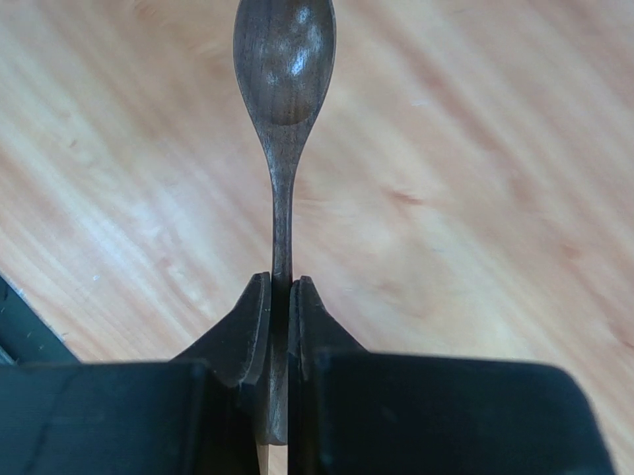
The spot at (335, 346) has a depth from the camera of 8.5 centimetres.
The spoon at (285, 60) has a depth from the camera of 12.6 centimetres.
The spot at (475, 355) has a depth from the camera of 26.6 centimetres.
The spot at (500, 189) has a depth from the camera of 27.1 centimetres.
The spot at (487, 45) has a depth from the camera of 27.3 centimetres.
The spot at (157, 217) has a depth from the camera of 24.1 centimetres.
